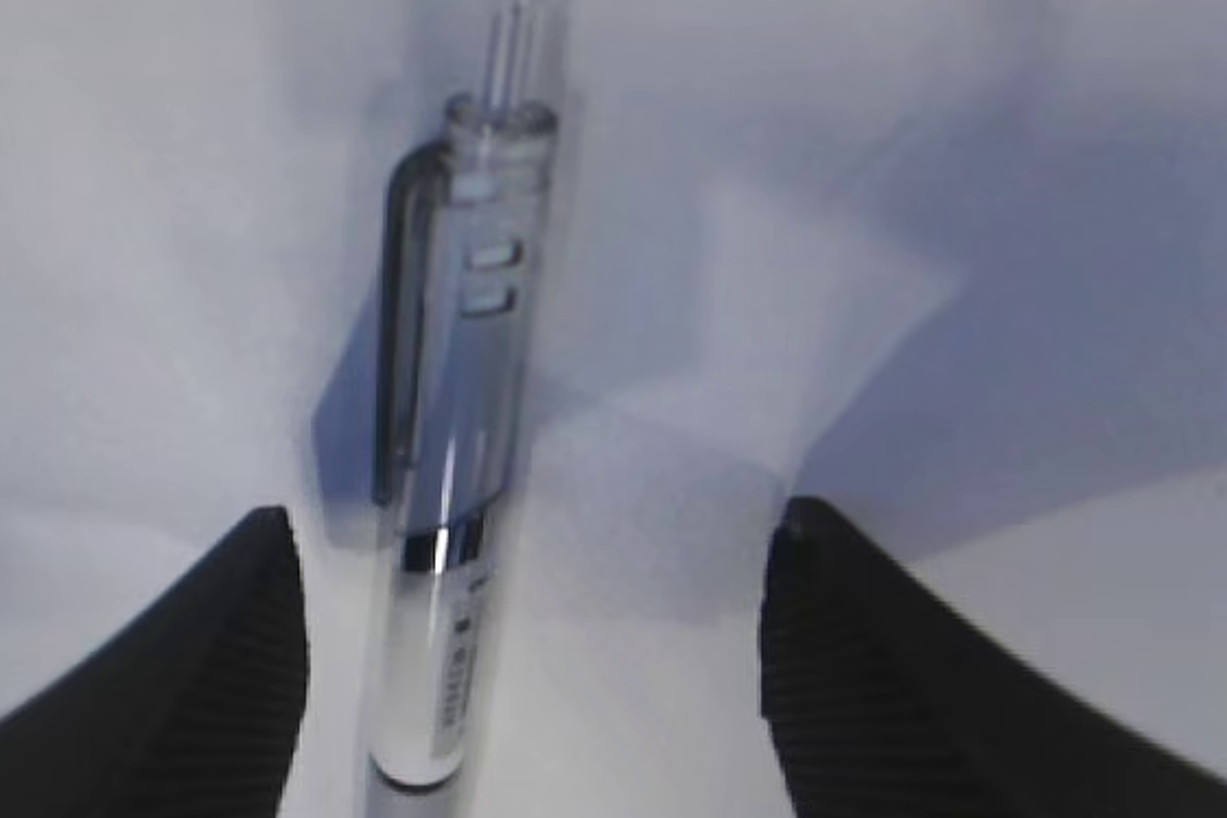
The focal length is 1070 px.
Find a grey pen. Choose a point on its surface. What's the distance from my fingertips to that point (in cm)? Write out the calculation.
Where the fingertips would meet: pixel (525, 532), depth ≈ 12.1 cm
Grey pen: pixel (466, 202), depth ≈ 10.1 cm
Forward = object depth − fingertip depth = 10.1 − 12.1 = -2.0 cm
Right of the fingertips ≈ -0.5 cm
Down from the fingertips ≈ -3.5 cm
Straight-line distance = √(forward² + right² + down²) = √((-2.0)² + (-0.5)² + (-3.5)²) = 4.1 cm
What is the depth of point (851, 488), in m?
0.12
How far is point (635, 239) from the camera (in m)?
0.11
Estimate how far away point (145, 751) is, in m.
0.07
